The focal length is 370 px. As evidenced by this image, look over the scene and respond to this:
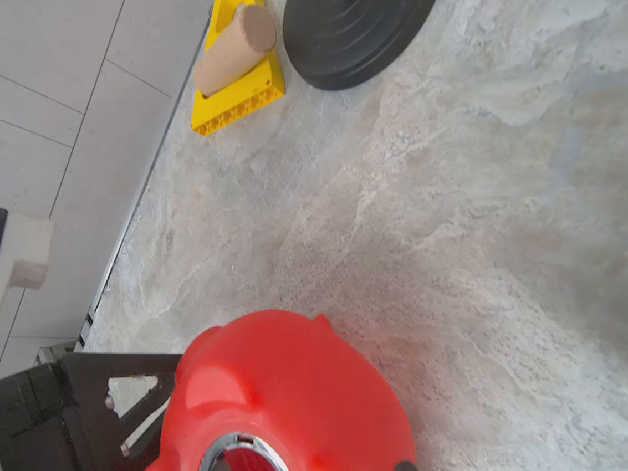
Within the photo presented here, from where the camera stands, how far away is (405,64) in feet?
0.81

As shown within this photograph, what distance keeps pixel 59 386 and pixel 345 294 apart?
15.7 centimetres

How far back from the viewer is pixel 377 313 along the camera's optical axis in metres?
0.22

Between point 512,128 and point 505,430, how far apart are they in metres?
0.14

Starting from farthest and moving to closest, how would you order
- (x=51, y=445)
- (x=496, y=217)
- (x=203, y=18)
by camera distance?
(x=203, y=18), (x=496, y=217), (x=51, y=445)

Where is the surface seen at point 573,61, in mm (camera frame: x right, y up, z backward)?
(126, 78, -188)

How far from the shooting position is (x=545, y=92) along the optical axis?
193mm

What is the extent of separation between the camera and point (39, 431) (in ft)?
0.49

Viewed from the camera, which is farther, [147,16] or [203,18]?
[203,18]

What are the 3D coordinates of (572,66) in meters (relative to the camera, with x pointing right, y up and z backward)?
(0.125, 0.075, -0.188)

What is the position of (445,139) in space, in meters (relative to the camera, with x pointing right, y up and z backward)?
(0.075, 0.050, -0.219)

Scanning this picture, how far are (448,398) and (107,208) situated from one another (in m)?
0.47

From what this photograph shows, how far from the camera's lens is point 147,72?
1.536ft

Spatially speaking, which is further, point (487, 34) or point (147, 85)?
point (147, 85)

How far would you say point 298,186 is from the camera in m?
0.28

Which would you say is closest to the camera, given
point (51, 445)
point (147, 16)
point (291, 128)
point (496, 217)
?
point (51, 445)

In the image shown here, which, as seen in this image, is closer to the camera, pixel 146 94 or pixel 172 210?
pixel 172 210

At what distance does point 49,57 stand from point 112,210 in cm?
17.0

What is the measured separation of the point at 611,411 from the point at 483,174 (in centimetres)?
11.6

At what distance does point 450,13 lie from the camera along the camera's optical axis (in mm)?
235

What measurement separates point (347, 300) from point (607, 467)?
0.467ft

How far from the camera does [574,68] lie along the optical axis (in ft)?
0.61

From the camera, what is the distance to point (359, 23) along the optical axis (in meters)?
0.25
